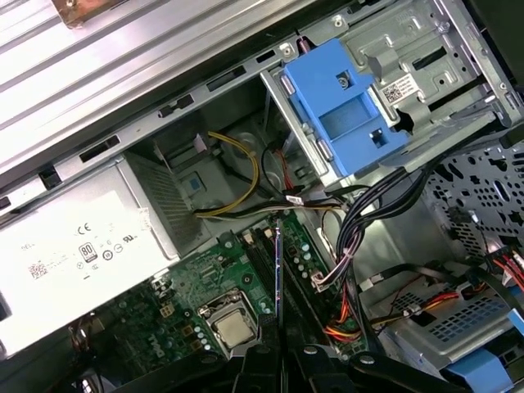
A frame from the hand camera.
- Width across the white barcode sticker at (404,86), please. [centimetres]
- 1.3 centimetres wide.
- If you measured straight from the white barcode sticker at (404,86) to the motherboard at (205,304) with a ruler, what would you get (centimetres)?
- It comes to 27.9 centimetres.
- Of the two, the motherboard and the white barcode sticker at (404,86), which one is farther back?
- Probably the motherboard.
